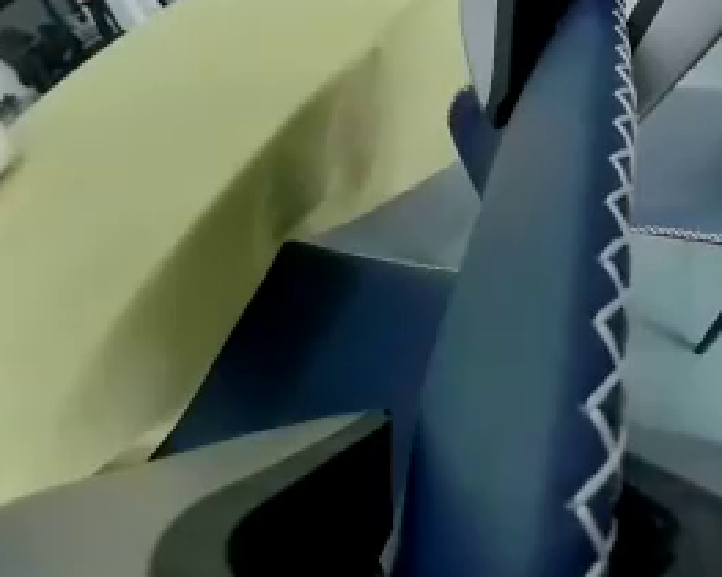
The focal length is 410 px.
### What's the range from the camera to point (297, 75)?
33.2 cm.

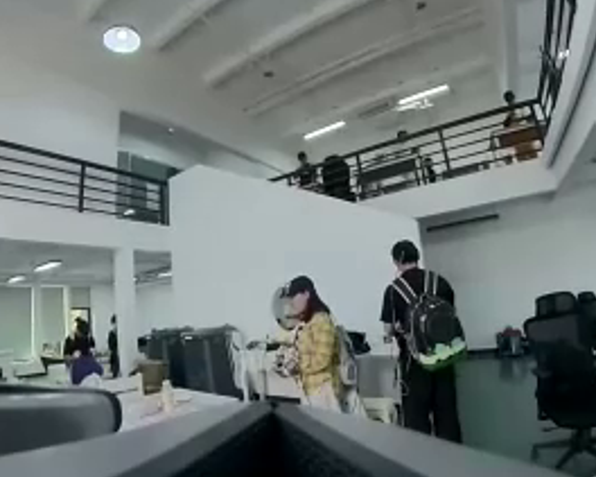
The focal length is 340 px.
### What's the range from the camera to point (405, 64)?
713.7 cm.

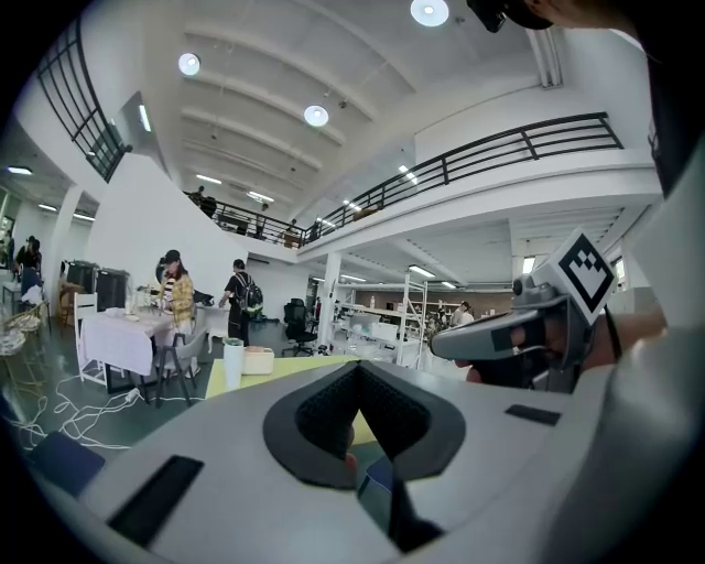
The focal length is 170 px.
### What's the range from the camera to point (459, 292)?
614.7 cm.

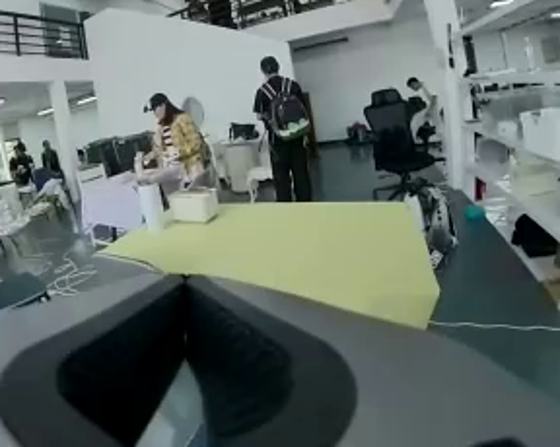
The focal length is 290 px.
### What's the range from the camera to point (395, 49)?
559.3 cm.

